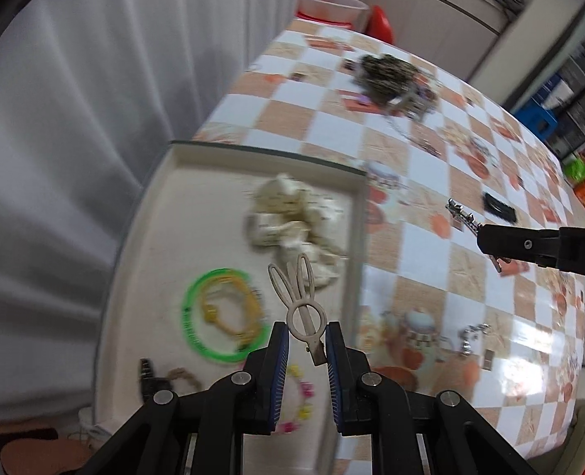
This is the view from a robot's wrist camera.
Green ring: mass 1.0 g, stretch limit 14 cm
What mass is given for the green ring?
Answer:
1.0 g
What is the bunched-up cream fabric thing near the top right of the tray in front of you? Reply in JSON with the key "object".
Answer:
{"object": "scrunchie"}
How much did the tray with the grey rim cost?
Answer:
I can't tell what the tray cost from the photo.
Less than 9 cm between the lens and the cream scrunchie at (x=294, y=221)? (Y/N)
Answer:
N
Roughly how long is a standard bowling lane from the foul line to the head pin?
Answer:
It is about 18.3 metres, or 60 feet, long.
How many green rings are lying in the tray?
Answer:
There is one green ring in the tray.
